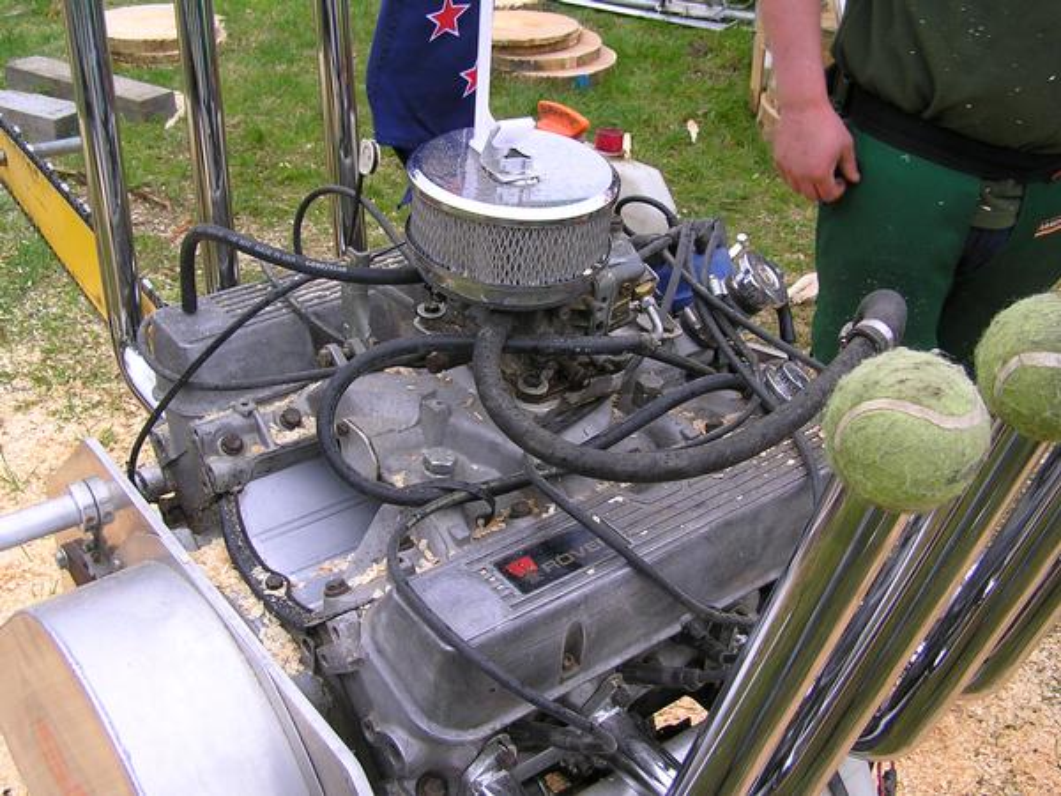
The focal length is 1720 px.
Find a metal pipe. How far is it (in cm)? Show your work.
Pixel: (971, 623)
Edge pixels: (876, 757), (1060, 467)
Size in the image = √((1060 − 876)² + (757 − 467)²) = 343 px
Physical size ≈ 30.2 cm
Distance from the camera = focal length × physical size / size in the image = 1720 × 30.2 / 343 = 151.4 cm
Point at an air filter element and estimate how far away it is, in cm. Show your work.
Pixel: (511, 220)
Edge pixels: (409, 218), (610, 220)
Size in the image = √((610 − 409)² + (220 − 218)²) = 201 px
Physical size ≈ 21.5 cm
Distance from the camera = focal length × physical size / size in the image = 1720 × 21.5 / 201 = 184.0 cm
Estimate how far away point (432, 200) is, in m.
1.831
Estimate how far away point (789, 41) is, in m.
2.309
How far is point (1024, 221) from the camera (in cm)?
236.1
